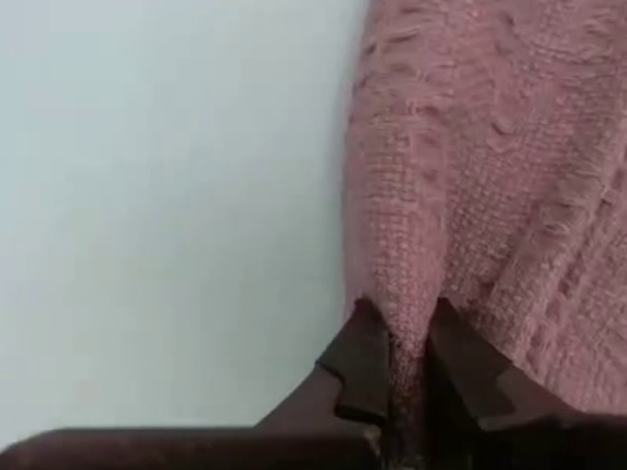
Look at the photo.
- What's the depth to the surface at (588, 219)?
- Around 12.9 cm.
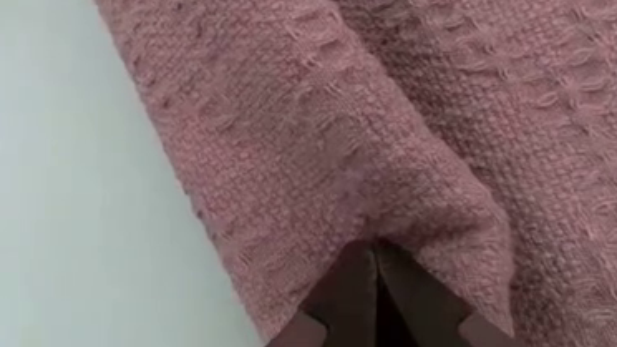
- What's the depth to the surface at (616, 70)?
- Around 14.1 cm.
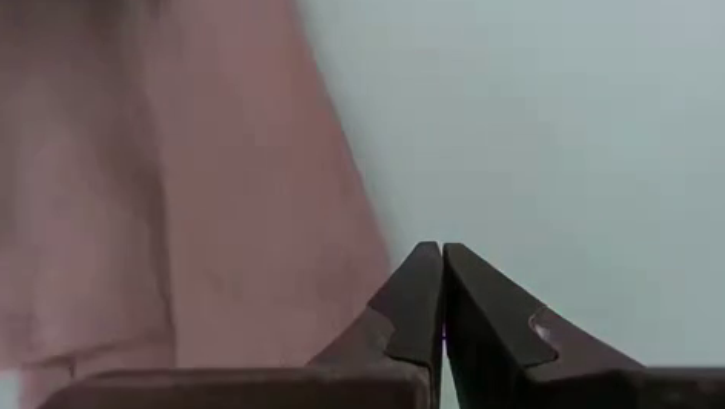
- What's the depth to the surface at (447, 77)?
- Around 25.1 cm.
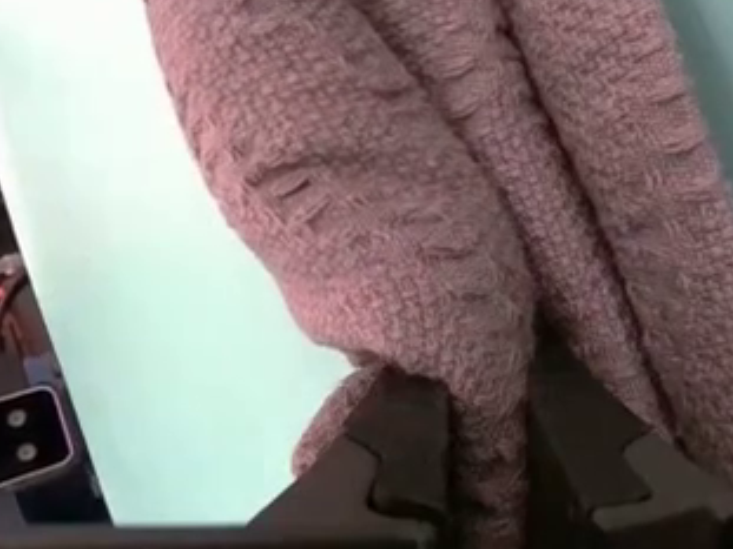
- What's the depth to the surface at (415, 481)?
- Around 6.6 cm.
